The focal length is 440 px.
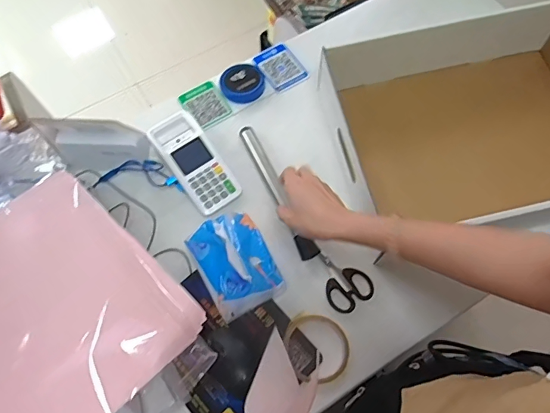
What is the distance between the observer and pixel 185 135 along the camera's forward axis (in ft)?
2.34

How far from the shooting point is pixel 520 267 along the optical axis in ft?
1.26

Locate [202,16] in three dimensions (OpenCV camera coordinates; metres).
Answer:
(-0.367, -0.957, 2.220)

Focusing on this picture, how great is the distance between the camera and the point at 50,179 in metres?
0.47

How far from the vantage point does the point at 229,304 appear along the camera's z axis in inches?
22.96

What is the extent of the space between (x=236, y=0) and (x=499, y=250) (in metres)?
2.02

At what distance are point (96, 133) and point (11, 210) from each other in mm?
216

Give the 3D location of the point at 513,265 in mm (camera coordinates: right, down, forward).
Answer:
(210, 52, 388)

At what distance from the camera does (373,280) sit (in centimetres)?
62.9

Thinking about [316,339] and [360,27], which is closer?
[316,339]

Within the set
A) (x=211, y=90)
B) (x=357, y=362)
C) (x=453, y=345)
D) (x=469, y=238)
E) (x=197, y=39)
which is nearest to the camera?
(x=469, y=238)

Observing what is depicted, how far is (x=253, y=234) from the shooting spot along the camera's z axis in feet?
2.06

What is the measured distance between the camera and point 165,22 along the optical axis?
237.8 cm

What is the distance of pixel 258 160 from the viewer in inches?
27.31

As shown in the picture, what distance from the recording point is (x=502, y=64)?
0.75 metres

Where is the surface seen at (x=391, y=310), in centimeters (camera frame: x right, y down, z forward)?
(16.0, 14.4, 60.8)

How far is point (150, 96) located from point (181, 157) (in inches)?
40.98

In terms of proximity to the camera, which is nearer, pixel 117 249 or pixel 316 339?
pixel 117 249

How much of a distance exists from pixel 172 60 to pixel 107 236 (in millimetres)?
2356

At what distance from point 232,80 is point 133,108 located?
0.95m

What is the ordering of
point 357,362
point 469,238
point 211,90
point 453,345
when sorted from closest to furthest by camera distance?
point 469,238, point 453,345, point 357,362, point 211,90

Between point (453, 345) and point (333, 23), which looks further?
point (333, 23)

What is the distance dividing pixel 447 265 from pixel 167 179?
421 millimetres
